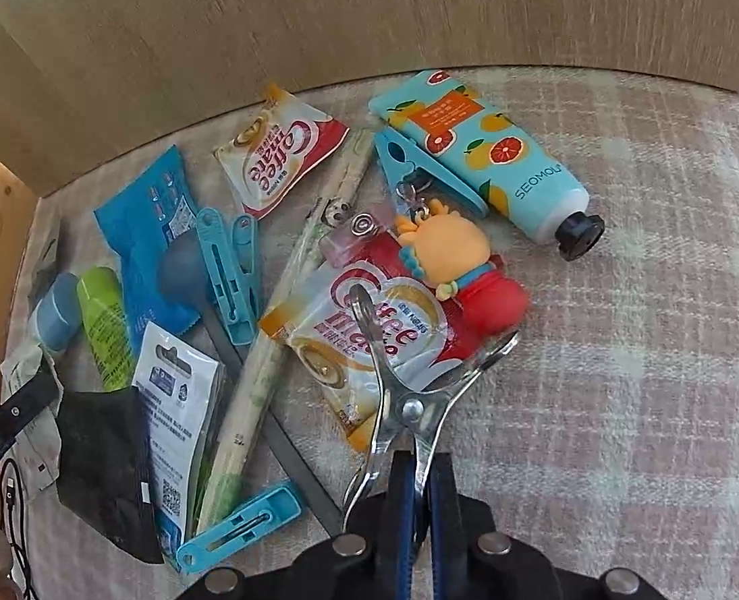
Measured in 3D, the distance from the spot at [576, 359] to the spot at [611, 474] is 38 mm.
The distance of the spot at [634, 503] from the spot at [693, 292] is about 71 mm.
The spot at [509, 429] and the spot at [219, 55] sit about 211 mm from each other.
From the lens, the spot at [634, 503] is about 96 mm away.
